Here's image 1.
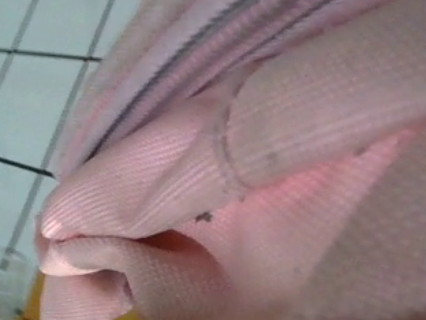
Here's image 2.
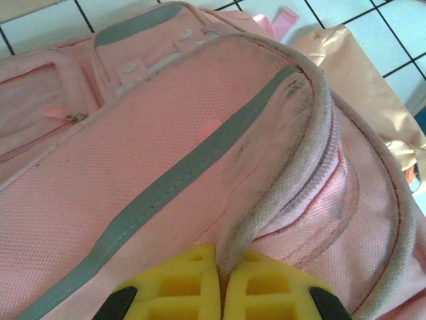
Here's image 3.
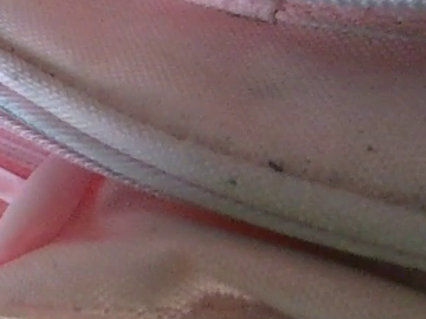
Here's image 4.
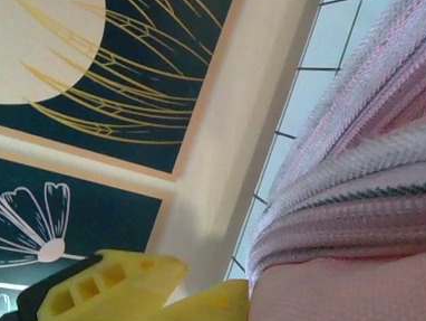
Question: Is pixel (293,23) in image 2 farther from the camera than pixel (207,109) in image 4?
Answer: No.

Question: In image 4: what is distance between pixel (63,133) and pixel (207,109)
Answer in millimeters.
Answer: About 215 millimeters.

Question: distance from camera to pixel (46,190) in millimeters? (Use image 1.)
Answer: About 403 millimeters.

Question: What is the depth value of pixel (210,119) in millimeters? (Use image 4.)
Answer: About 699 millimeters.

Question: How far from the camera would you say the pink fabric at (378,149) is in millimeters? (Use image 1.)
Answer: About 73 millimeters.

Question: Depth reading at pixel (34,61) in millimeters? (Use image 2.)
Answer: About 311 millimeters.

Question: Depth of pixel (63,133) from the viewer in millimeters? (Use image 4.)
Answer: About 641 millimeters.

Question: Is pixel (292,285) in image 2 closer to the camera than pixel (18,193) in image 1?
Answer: Yes.

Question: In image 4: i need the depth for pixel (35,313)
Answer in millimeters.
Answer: About 194 millimeters.

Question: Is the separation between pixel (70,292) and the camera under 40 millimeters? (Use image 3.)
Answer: No.

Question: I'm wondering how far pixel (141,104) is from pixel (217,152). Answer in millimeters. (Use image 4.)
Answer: About 143 millimeters.

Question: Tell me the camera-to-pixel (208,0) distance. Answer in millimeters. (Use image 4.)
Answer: About 661 millimeters.

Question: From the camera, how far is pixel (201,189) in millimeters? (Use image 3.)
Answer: About 77 millimeters.

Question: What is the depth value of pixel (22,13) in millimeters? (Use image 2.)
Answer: About 334 millimeters.

